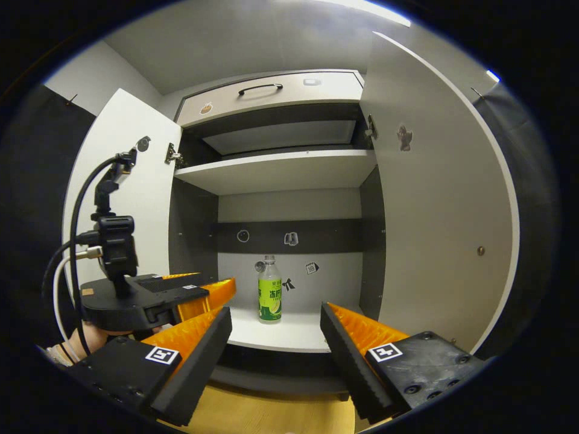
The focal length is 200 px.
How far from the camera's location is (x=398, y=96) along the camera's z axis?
187 millimetres

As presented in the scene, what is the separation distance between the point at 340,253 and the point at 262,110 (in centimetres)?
50.6

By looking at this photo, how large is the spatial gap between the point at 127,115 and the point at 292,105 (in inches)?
14.55

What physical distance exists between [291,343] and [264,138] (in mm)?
644

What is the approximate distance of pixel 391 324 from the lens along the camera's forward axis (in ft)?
0.782

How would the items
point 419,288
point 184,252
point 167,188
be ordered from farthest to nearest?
point 184,252, point 167,188, point 419,288

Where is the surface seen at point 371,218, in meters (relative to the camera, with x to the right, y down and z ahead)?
(0.212, 0.003, 0.468)

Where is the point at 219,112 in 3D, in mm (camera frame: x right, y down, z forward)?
(-172, -308, 403)

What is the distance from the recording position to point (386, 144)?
0.917 feet

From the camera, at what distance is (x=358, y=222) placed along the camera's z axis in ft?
1.893

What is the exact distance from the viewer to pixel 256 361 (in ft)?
1.539

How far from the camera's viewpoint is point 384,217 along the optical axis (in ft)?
1.182

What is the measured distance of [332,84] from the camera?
37.7 cm

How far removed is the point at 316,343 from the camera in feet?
1.108

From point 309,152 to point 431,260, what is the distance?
0.309 m

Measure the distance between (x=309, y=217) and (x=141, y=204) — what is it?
0.462m

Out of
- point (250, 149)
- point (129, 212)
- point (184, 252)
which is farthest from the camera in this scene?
point (250, 149)

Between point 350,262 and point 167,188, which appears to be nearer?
point 167,188

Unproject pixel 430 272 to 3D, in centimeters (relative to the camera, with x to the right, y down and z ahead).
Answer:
(16.4, 6.9, 16.9)

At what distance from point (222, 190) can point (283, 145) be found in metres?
0.272

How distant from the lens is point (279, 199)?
2.014 feet

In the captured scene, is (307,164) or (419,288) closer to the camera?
(419,288)
